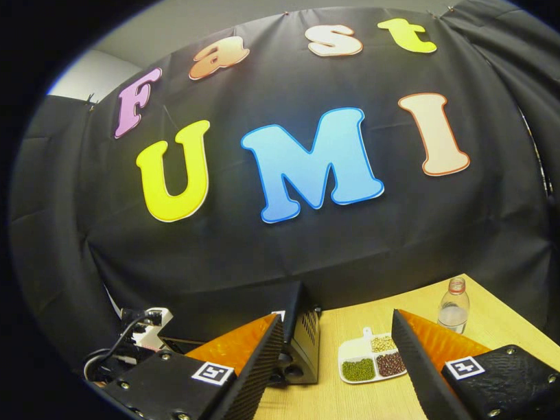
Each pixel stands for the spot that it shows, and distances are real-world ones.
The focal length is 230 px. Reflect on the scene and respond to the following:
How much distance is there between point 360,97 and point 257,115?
0.296 m

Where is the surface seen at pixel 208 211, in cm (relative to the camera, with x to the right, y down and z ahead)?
(-20.9, 0.1, 62.0)

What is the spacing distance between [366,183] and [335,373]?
0.533m

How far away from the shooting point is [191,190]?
2.024 feet

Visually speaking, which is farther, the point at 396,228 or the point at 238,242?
the point at 238,242

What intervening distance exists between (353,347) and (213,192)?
1.914ft

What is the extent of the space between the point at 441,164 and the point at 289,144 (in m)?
0.431

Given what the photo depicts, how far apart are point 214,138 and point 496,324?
0.933 m

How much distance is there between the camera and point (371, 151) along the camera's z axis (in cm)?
52.4

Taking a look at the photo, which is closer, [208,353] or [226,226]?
[208,353]

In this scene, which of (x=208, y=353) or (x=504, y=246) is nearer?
(x=208, y=353)

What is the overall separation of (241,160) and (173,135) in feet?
0.945

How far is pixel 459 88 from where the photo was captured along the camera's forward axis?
0.433 m

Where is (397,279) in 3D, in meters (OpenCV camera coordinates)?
(0.338, 0.233, 0.545)

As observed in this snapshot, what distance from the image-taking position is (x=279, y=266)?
603mm

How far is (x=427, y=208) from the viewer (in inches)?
19.92

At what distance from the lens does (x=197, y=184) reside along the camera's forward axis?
0.612 meters

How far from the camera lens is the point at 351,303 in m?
0.582

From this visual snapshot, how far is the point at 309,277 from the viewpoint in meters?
0.592

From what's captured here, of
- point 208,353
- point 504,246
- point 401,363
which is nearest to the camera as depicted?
point 208,353

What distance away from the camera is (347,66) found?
1.687 feet

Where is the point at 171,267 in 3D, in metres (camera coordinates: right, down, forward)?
(-0.386, 0.210, 0.666)

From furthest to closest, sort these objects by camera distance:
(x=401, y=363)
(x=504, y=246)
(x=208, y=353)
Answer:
(x=504, y=246) > (x=401, y=363) > (x=208, y=353)
